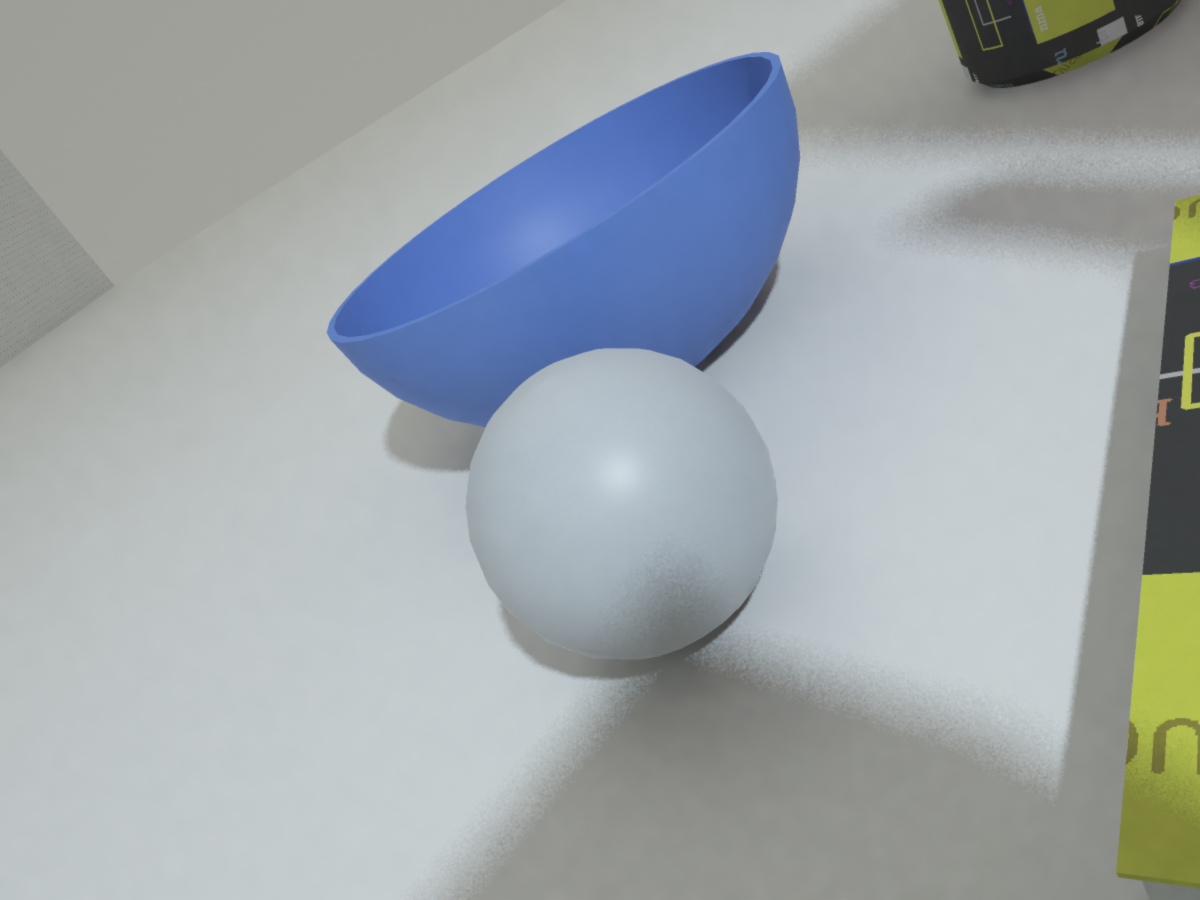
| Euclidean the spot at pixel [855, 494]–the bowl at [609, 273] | 3.5 inches. |
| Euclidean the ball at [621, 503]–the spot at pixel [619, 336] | 4.3 inches. |
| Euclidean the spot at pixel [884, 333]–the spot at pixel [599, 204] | 6.9 inches. |
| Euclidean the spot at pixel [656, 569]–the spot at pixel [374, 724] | 4.5 inches. |
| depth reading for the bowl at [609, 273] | 10.1 inches. |
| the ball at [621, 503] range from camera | 6.8 inches. |
